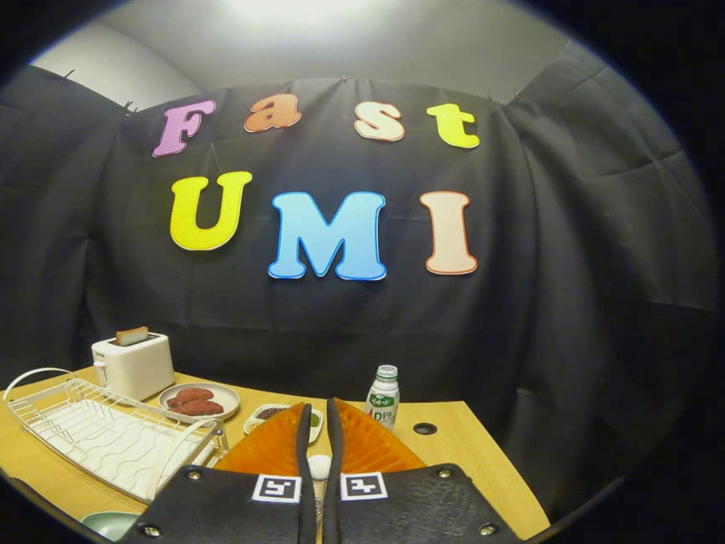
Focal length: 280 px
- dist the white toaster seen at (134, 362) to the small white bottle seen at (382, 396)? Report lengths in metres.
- 0.546 m
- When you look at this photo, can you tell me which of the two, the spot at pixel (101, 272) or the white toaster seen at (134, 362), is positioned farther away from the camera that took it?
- the spot at pixel (101, 272)
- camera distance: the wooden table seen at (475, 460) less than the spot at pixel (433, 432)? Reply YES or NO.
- YES
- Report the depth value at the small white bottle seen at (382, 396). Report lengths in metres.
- 0.422 m
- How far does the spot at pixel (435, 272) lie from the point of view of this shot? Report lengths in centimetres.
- 79.1 cm
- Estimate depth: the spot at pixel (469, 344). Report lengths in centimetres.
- 76.9 cm
